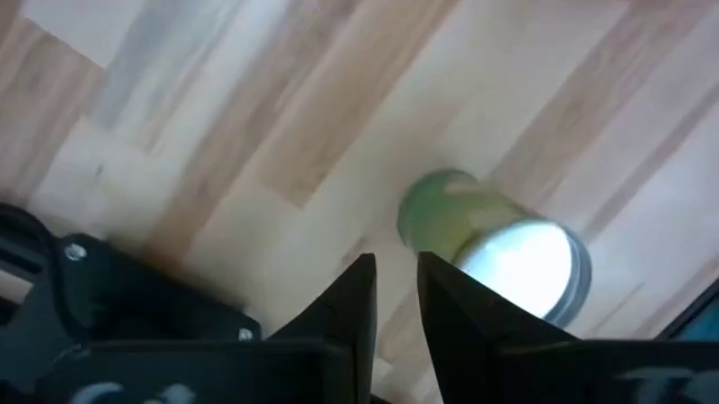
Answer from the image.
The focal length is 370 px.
[INFO] the green can distance from viewpoint: 15.8cm
[INFO] lateral correction for the green can: right: 5.6cm
